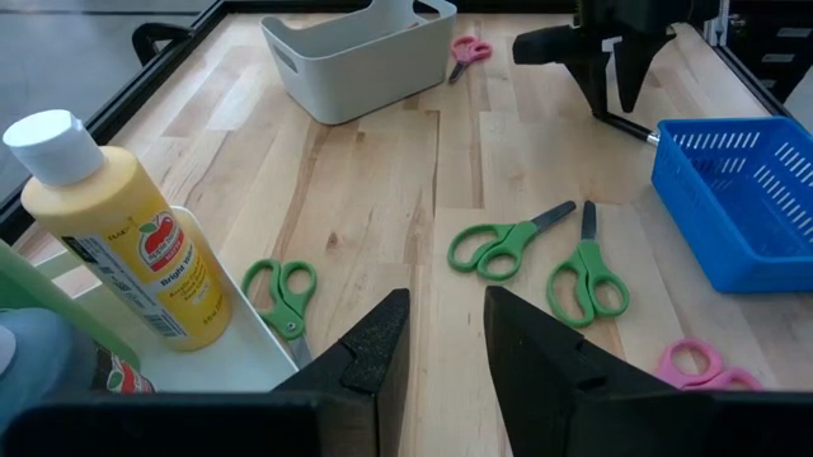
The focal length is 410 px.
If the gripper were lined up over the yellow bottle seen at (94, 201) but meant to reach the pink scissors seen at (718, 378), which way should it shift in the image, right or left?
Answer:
right
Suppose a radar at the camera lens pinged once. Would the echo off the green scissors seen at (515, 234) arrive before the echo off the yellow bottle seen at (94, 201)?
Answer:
no
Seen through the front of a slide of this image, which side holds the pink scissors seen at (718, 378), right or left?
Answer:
right
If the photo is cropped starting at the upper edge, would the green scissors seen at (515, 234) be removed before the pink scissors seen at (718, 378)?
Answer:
yes
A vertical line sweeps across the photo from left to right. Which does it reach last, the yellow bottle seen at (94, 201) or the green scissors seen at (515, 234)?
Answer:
the green scissors
